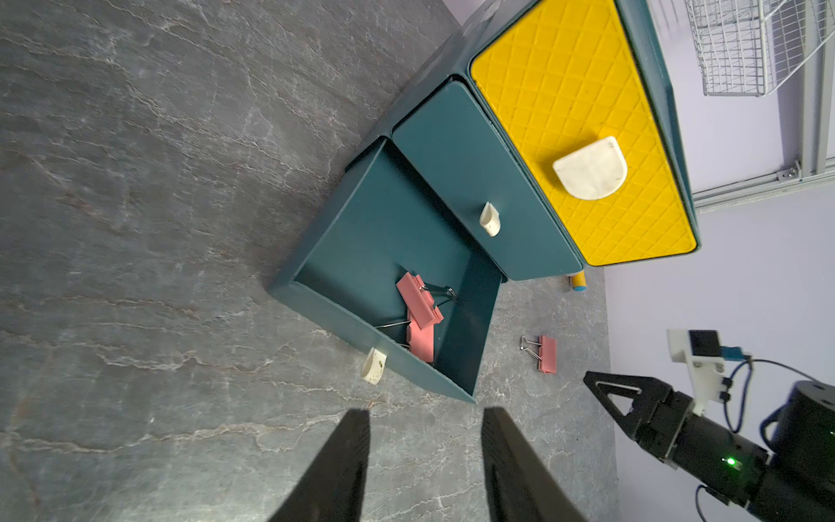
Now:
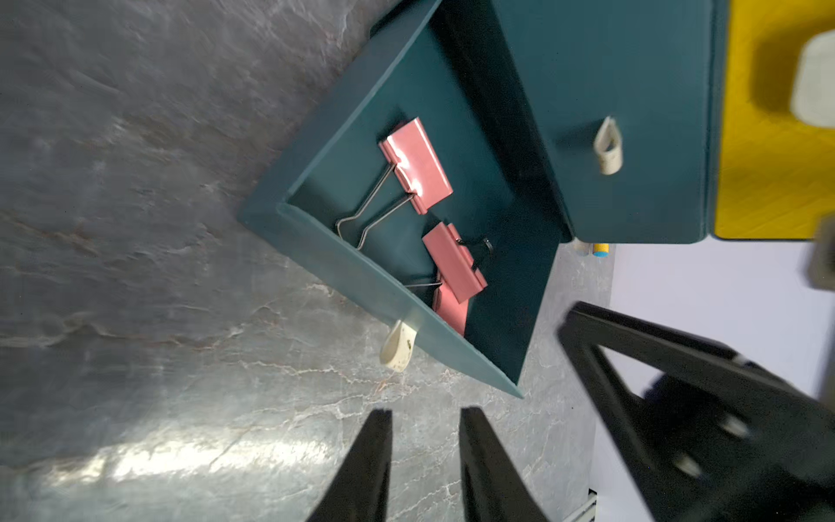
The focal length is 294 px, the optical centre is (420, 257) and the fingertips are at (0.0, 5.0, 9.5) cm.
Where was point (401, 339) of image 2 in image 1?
[374, 360]
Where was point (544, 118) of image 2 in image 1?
[453, 206]
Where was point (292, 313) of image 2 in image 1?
[303, 349]
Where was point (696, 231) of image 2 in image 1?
[575, 263]
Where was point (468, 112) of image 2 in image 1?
[423, 203]
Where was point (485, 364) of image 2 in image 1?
[444, 380]
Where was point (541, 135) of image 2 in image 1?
[457, 216]
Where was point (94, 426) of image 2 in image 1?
[193, 417]
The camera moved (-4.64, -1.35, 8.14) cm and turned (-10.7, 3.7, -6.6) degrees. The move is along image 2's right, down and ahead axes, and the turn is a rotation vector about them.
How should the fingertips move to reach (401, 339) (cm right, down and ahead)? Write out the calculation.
In image 1: (374, 360)
Lens distortion: small
Without the rotation = (374, 360) rotated by (10.7, -3.7, 6.6) degrees = (349, 296)
Disparity in x = 349 - 401 = -52 px
Pixels from centre = 349 - 420 = -71 px
Depth = (focal length * move right - pixels from centre * move ahead) / disparity = (294 * (-4.64) - (-71) * 8.14) / (-52) = (-1364.16 - (-577.94)) / (-52) = -786.22 / (-52) = 15.1 cm
Right of the camera: about -1.0 cm
Down from the camera: about 3.9 cm
Offset = (right, down, depth) - fingertips = (-1.0, 3.9, 15.1) - (0.0, 5.0, 9.5) = (-1.0, -1.1, 5.6) cm
Would closing now pinch that exact spot? no
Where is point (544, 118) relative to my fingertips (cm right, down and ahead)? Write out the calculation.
In image 1: (453, 206)
Lens distortion: small
Without the rotation = (453, 206) rotated by (10.7, -3.7, 6.6) degrees = (444, 151)
Disparity in x = 444 - 544 = -100 px
Pixels from centre = 444 - 420 = 24 px
Depth = (focal length * move right - pixels from centre * move ahead) / disparity = (294 * (-4.64) - 24 * 8.14) / (-100) = (-1364.16 - 195.36) / (-100) = -1559.52 / (-100) = 15.6 cm
Right of the camera: about 6.6 cm
Down from the camera: about -6.9 cm
Offset = (right, down, depth) - fingertips = (6.6, -6.9, 15.6) - (0.0, 5.0, 9.5) = (6.6, -11.9, 6.1) cm
Would closing now pinch that exact spot? no
